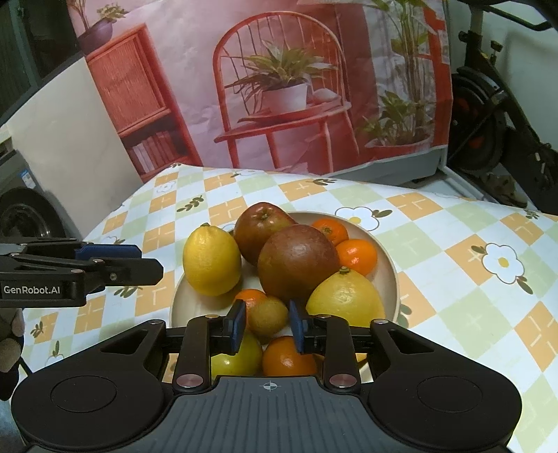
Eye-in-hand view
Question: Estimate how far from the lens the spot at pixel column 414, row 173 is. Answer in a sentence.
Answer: The camera sees the spot at pixel column 414, row 173 at a depth of 100.1 centimeters.

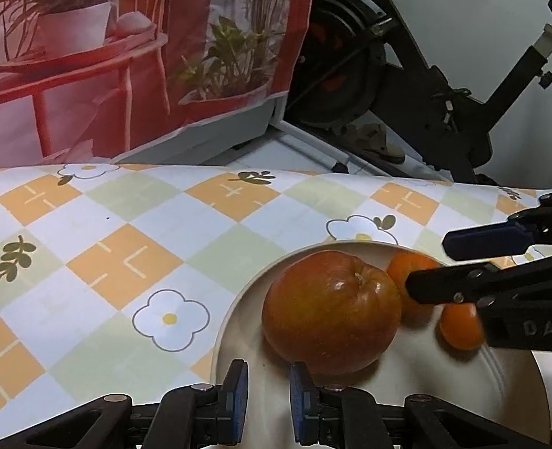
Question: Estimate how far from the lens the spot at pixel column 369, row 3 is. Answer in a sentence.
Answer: The camera sees the spot at pixel column 369, row 3 at a depth of 103.2 centimeters.

